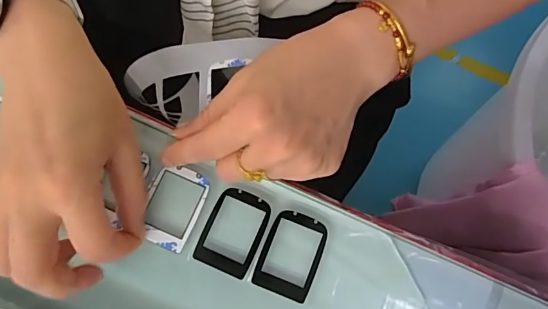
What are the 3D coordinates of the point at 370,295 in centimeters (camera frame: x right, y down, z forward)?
(6.1, 8.9, 28.5)

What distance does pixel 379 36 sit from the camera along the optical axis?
0.270m

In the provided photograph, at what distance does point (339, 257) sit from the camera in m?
0.286

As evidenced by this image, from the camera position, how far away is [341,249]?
287 mm

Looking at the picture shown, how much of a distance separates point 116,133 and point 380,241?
0.174m

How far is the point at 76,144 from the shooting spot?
0.737 ft

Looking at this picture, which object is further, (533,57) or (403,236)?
(533,57)

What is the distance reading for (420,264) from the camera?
28.7cm

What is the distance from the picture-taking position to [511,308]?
0.280m

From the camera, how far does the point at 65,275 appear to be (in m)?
0.243

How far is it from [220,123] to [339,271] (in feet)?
0.397

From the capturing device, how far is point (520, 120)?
504mm

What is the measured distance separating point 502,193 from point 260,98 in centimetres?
36.9

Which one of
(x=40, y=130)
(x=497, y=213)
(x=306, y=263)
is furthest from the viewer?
(x=497, y=213)

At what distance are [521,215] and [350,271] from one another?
0.285 meters

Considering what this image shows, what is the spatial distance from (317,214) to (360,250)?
3.6 cm

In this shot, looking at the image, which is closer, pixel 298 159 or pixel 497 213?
pixel 298 159

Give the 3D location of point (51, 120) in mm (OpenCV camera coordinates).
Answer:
(-112, -17, 226)

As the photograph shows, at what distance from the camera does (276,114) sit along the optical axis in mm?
239

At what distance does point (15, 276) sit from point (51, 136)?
72mm

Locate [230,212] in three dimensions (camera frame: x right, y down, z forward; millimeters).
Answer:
(-28, 37, 288)

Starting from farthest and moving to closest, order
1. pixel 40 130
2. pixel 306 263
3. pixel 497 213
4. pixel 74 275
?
1. pixel 497 213
2. pixel 306 263
3. pixel 74 275
4. pixel 40 130
